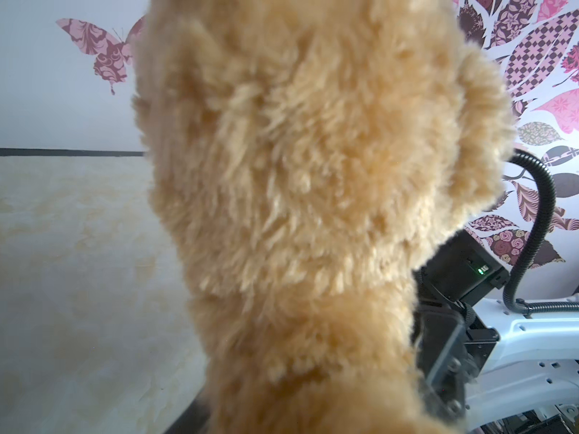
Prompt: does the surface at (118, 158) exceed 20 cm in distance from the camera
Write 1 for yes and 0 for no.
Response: 1

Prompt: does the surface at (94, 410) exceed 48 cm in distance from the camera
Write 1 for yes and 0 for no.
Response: 0

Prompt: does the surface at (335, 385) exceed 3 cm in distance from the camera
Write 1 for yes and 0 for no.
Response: 1

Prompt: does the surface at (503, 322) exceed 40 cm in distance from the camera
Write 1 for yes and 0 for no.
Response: 0

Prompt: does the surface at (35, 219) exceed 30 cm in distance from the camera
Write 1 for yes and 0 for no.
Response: 1

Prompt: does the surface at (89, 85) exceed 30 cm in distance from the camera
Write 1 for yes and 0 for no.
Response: 1

